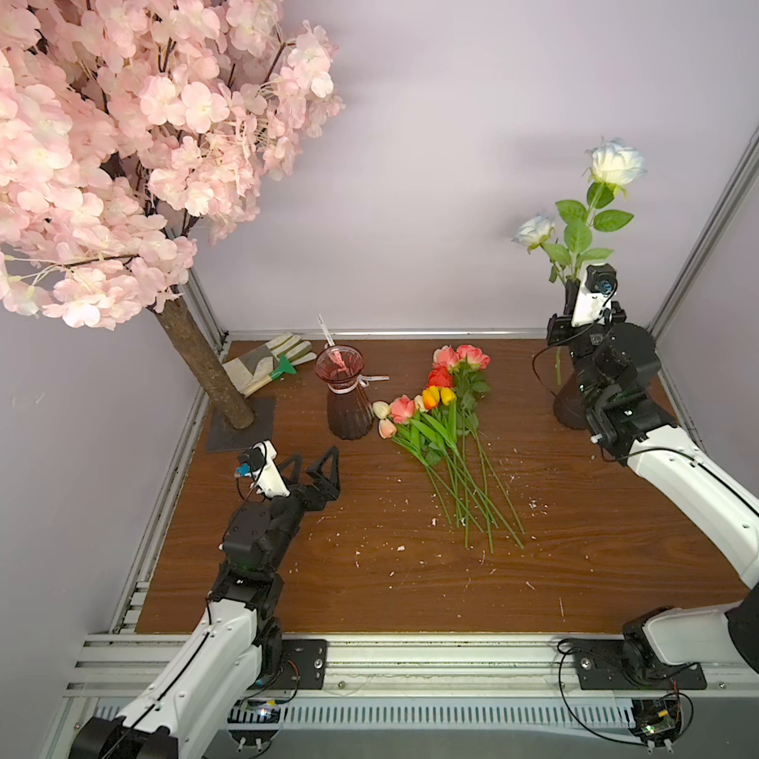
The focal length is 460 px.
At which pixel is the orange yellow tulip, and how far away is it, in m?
(434, 397), 1.051 m
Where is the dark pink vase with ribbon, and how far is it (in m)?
(350, 414), 0.965 m
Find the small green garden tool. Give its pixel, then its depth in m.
(284, 366), 1.128 m
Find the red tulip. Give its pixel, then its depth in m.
(442, 376), 1.082 m
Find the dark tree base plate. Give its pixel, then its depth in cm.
(222, 438), 104.4 cm
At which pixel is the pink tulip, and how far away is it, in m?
(403, 408), 1.030 m
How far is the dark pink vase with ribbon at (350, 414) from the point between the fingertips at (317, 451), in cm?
16.8
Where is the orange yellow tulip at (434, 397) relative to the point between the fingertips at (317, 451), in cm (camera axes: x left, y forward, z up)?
-22.1, 24.2, 8.3
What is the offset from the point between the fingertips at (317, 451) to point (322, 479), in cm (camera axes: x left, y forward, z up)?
-2.7, -9.1, -2.9
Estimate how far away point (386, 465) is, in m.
0.987
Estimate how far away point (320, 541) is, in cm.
88.7
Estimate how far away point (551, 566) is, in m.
0.858
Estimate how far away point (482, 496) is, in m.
0.924
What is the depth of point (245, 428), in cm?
104.3
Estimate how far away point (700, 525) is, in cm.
49.4
